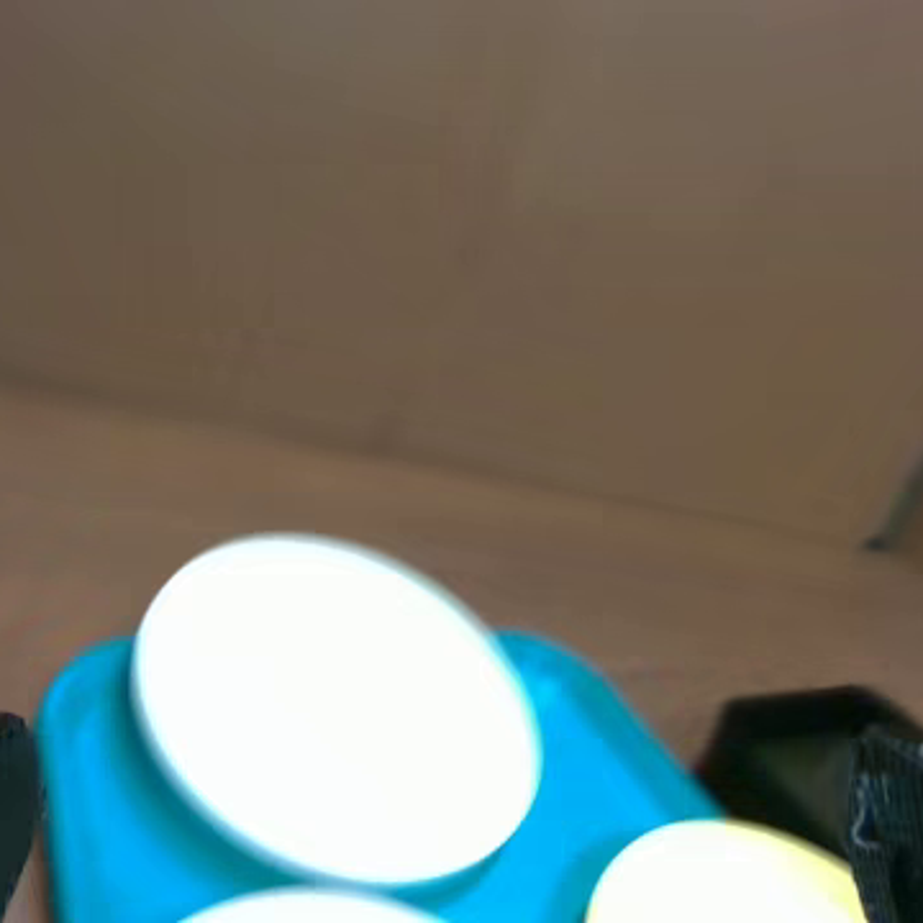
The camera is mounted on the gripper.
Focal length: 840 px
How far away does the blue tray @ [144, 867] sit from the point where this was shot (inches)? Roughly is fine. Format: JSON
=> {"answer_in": 11}
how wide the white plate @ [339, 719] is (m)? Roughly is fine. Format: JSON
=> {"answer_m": 0.18}
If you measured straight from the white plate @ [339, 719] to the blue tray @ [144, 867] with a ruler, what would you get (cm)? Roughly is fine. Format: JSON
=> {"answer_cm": 11}
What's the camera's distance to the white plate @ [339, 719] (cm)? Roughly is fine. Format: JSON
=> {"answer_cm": 38}
